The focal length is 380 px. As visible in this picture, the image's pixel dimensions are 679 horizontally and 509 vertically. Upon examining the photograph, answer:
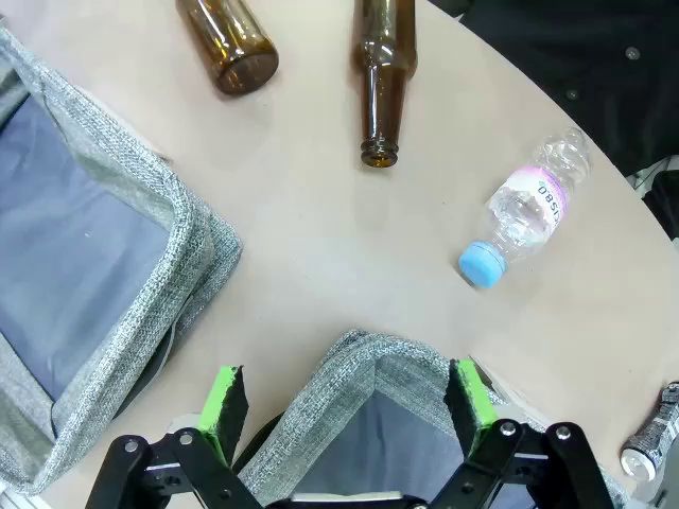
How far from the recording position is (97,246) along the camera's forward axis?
0.788 feet

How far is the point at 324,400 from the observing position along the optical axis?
17.2 centimetres

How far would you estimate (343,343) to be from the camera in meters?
0.26

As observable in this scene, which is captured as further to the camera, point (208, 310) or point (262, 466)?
point (208, 310)

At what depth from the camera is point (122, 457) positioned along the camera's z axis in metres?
0.08

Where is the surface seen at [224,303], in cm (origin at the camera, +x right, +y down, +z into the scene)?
(-8.0, 2.9, 25.6)

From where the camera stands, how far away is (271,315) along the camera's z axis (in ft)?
0.85

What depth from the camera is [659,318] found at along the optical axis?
31.5 centimetres

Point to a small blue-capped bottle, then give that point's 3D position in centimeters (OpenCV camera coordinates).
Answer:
(524, 212), at (15.7, -4.2, 29.4)

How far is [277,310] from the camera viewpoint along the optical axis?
261mm

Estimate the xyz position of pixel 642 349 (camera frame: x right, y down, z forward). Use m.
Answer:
(0.324, 0.093, 0.305)

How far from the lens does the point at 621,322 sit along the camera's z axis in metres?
0.30

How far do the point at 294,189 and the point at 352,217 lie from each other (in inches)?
1.89

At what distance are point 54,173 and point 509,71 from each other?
43.1 cm

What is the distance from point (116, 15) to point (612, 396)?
2.059 ft

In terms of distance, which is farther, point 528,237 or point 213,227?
point 528,237

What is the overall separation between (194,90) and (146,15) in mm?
121

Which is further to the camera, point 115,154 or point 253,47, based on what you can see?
point 253,47
